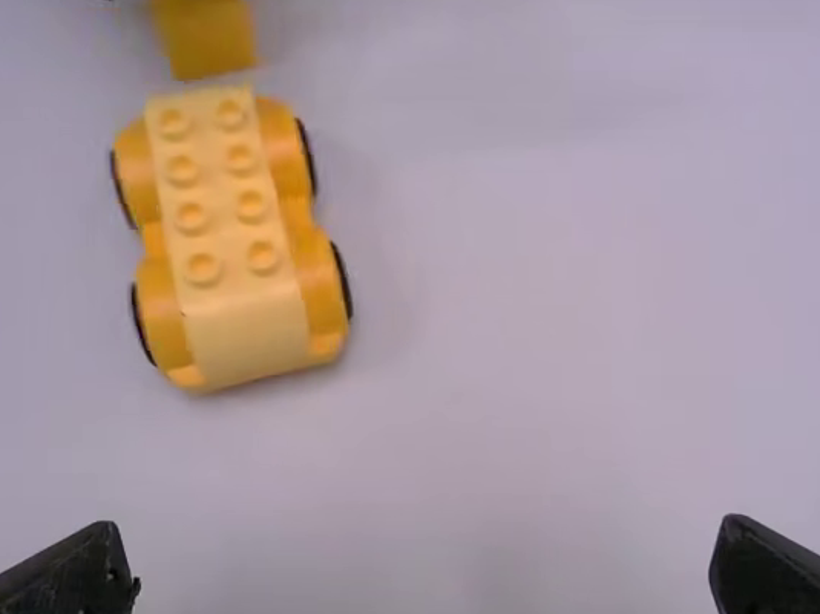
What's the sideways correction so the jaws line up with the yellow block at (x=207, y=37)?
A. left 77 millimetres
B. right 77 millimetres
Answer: A
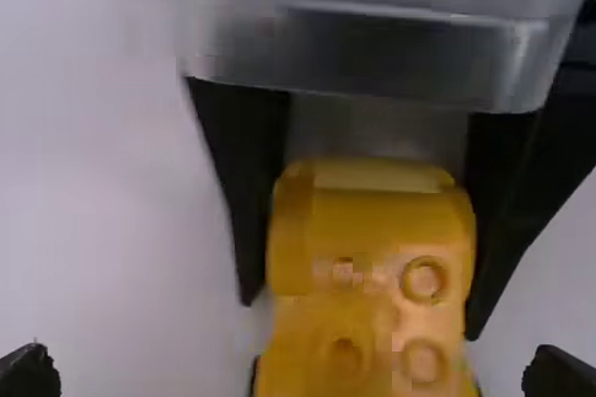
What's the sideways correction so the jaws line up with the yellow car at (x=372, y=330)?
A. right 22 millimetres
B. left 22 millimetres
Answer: A
